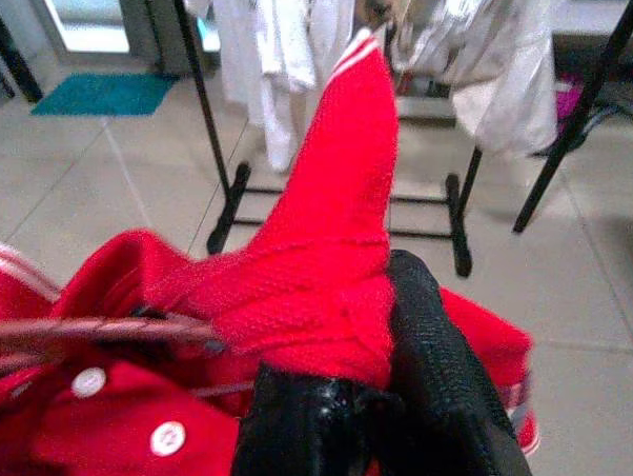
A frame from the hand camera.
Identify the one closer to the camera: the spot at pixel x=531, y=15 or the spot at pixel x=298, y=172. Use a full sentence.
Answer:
When the spot at pixel x=531, y=15 and the spot at pixel x=298, y=172 are compared by distance to the camera, the closer is the spot at pixel x=298, y=172.
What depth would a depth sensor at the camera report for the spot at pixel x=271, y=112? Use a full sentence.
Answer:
The camera sees the spot at pixel x=271, y=112 at a depth of 86.0 cm.
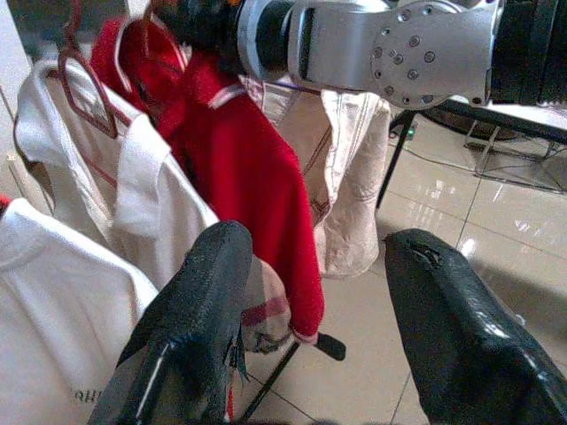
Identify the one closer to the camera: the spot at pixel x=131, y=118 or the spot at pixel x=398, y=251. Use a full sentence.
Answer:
When the spot at pixel x=131, y=118 and the spot at pixel x=398, y=251 are compared by distance to the camera, the closer is the spot at pixel x=398, y=251.
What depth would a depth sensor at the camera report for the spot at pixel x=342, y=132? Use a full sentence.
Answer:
The camera sees the spot at pixel x=342, y=132 at a depth of 51.9 cm.
